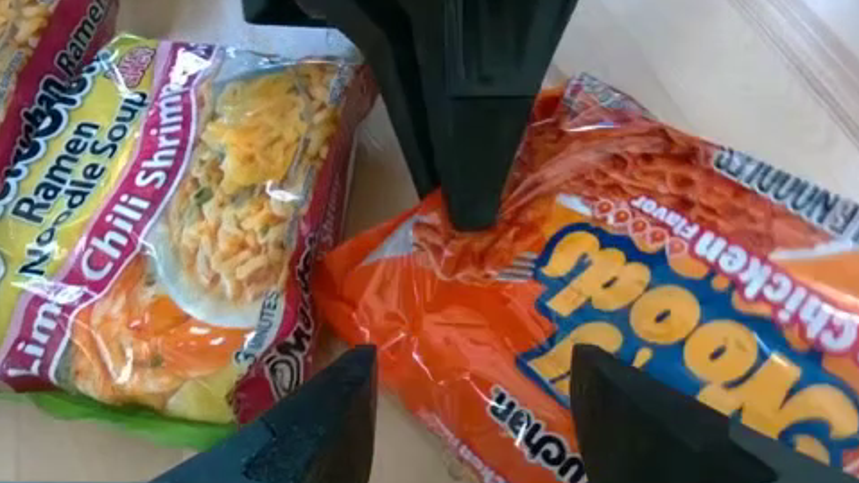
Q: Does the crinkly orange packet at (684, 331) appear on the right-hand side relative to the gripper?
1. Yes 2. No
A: 1
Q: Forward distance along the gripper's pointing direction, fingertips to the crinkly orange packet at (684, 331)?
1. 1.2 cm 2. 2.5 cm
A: 2
